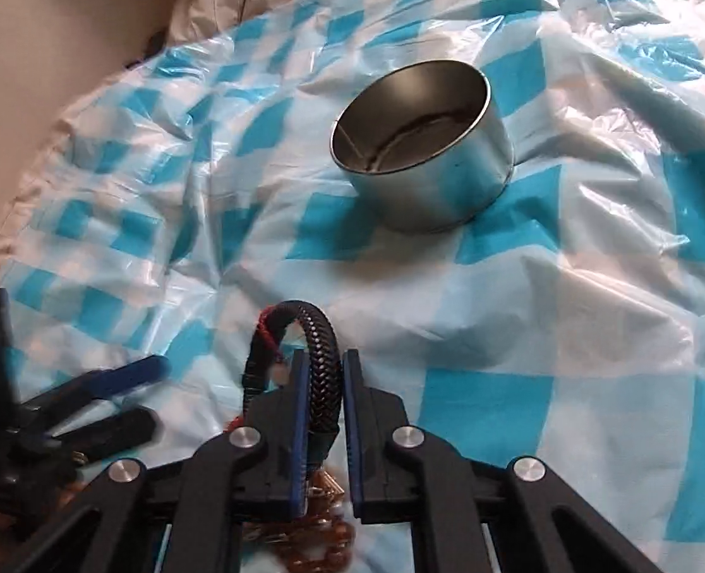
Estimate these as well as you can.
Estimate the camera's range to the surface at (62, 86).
24.1 inches
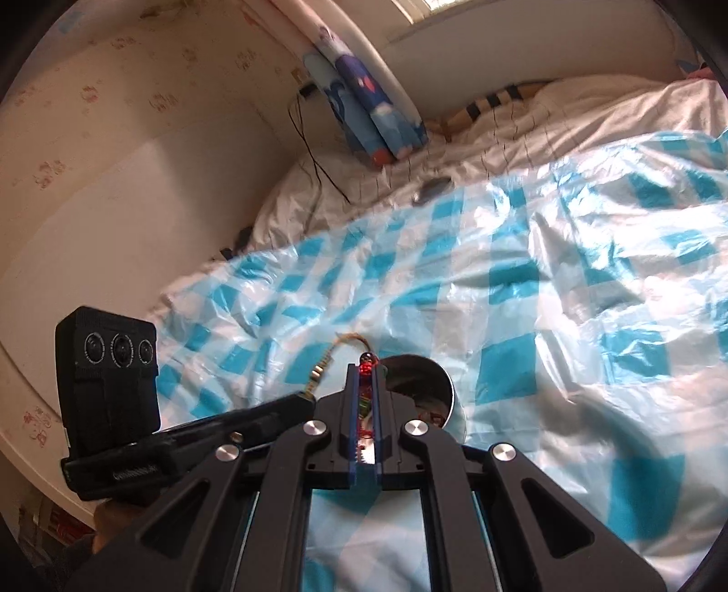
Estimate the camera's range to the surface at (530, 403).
6.6 inches
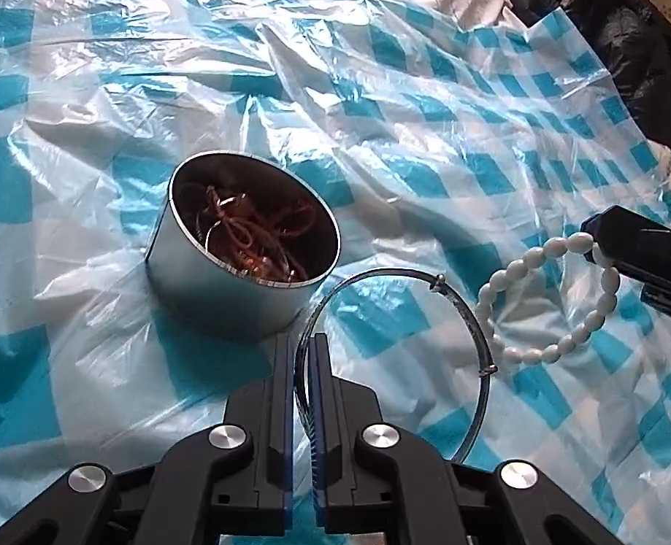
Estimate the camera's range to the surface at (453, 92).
22.3 inches
